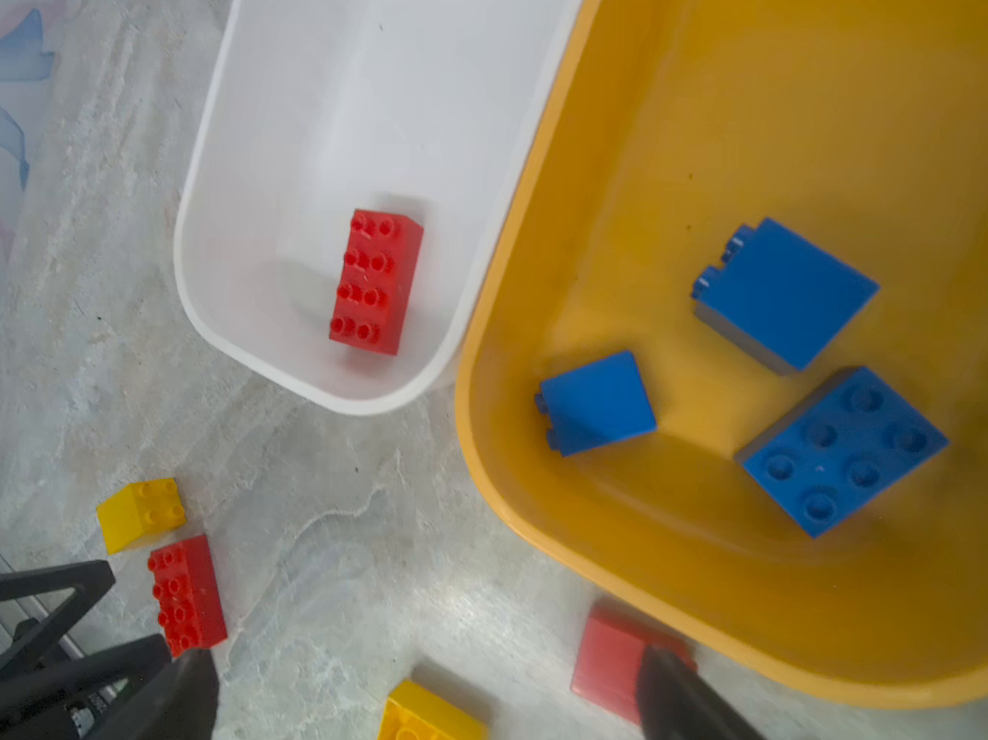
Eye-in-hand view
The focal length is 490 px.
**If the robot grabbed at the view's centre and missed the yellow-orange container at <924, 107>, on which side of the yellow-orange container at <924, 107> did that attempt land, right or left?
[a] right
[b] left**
b

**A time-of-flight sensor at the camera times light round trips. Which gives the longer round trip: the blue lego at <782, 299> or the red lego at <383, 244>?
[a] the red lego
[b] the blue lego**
a

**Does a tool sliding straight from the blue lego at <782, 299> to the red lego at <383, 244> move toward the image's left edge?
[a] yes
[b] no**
a

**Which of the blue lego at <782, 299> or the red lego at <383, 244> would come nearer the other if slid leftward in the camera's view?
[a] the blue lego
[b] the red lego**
a

